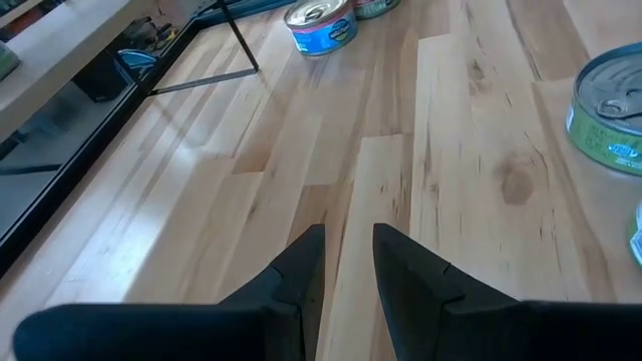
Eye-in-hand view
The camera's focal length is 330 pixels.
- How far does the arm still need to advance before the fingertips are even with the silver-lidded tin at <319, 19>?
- Around 31.3 cm
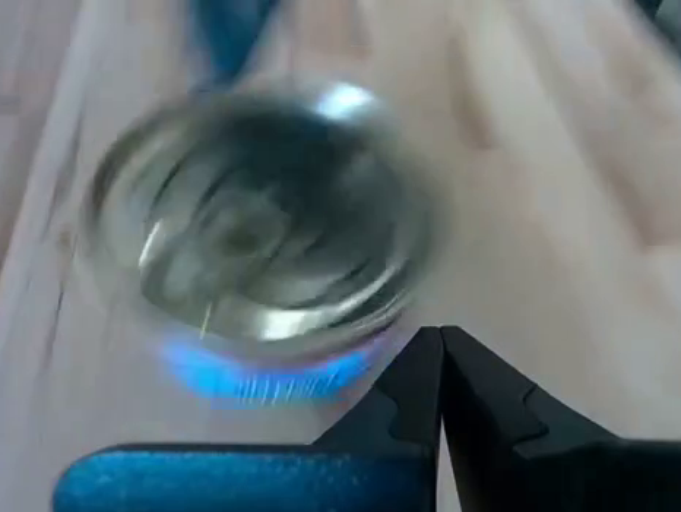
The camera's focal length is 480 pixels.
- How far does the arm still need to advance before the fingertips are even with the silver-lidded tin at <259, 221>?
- Around 5.3 cm
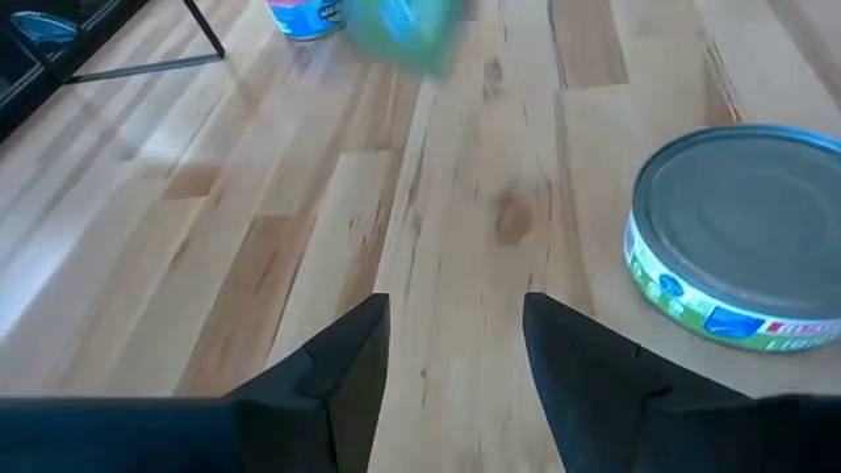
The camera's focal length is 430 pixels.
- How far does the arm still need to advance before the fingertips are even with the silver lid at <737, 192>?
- Around 5.6 cm
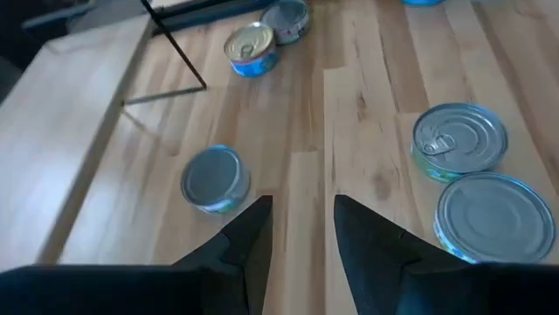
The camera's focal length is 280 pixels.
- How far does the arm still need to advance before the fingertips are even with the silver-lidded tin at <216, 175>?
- Around 23.1 cm
